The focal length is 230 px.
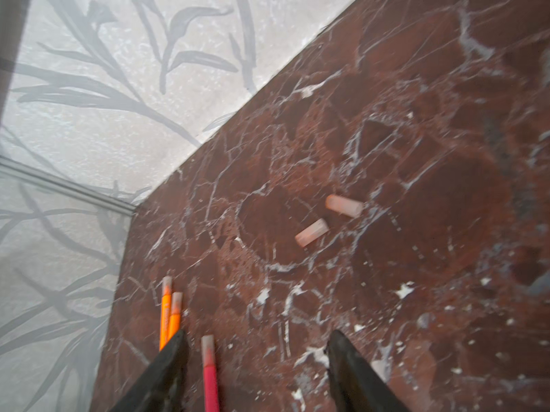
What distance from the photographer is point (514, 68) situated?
0.702 ft

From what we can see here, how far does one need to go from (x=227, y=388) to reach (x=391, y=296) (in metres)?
0.222

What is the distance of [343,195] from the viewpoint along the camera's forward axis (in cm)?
27.1

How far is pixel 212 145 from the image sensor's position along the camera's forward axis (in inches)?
20.61

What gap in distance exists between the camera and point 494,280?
17.7cm

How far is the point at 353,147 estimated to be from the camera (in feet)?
0.938

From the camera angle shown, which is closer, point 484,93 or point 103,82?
point 484,93

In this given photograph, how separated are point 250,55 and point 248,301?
0.422 meters

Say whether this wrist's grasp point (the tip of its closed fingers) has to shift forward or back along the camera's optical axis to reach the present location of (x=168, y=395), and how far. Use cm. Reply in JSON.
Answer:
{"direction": "back", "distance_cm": 2.5}

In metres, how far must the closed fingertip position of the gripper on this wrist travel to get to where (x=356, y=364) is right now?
0.040

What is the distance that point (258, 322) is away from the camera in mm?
286

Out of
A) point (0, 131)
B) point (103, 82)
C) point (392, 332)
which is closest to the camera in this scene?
point (392, 332)

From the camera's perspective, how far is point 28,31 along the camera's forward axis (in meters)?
0.366

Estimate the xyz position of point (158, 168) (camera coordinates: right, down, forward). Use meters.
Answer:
(-0.349, -0.103, 0.661)

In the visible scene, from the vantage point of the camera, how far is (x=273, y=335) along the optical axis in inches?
10.48

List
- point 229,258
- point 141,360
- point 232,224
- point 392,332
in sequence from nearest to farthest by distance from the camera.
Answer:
point 392,332 < point 229,258 < point 232,224 < point 141,360

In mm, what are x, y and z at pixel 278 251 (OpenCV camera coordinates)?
(3, 56, 302)

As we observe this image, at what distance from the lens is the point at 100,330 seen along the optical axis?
605 millimetres

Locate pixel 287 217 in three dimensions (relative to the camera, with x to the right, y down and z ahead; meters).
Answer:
(0.015, 0.014, 0.313)

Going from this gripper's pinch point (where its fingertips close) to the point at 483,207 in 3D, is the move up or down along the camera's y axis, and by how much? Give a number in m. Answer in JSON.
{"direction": "up", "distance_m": 0.050}

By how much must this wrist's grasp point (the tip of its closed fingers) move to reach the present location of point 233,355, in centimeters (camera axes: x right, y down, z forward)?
(-4.4, 12.8, 19.8)

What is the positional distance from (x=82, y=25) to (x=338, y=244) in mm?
533

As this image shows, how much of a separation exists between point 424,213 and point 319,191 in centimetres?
11.2

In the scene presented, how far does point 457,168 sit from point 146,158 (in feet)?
2.190

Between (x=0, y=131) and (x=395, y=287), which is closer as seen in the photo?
(x=395, y=287)

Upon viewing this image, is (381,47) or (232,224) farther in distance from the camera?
(232,224)

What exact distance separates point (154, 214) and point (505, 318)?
667 mm
